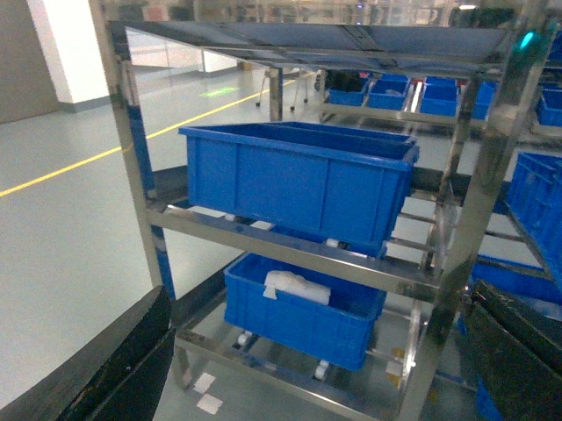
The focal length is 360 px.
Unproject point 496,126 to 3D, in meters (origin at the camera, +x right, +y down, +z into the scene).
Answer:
(0.258, -0.117, 0.442)

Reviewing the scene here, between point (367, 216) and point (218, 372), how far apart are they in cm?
86.6

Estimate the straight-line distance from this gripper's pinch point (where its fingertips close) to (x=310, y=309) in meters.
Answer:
0.84

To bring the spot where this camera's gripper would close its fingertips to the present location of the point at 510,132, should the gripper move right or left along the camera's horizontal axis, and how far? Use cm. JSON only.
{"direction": "right", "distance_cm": 26.4}

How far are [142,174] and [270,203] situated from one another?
0.29 metres

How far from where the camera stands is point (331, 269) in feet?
2.15

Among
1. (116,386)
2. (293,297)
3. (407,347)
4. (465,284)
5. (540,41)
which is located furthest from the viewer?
(407,347)

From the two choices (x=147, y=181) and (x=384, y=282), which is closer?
(x=384, y=282)

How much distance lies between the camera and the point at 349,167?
636 mm

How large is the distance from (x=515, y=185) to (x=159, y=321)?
46.87 inches

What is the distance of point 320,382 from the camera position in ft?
2.92

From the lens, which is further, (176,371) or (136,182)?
(176,371)

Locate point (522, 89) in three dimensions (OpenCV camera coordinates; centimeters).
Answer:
(27.2, -15.3, 41.3)

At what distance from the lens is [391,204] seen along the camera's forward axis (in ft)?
2.07

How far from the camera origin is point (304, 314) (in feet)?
3.03

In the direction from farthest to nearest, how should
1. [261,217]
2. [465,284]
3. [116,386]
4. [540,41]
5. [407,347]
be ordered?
[407,347]
[261,217]
[465,284]
[540,41]
[116,386]

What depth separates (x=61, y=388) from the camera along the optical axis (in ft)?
0.22

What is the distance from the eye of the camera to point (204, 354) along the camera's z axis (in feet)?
3.19

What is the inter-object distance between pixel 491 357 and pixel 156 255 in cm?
86.5

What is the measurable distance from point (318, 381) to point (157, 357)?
0.90 metres

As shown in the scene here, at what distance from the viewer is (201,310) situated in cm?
114.2

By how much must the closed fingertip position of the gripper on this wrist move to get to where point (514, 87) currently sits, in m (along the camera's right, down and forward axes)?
(0.254, -0.180, 0.315)

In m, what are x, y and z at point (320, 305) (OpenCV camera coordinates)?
(0.076, 0.215, 0.898)

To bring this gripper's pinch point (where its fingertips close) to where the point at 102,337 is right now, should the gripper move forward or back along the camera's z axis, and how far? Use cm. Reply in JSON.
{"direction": "back", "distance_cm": 2.3}

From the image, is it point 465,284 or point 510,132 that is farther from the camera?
point 465,284

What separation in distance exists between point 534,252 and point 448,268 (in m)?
0.36

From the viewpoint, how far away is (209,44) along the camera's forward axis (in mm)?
801
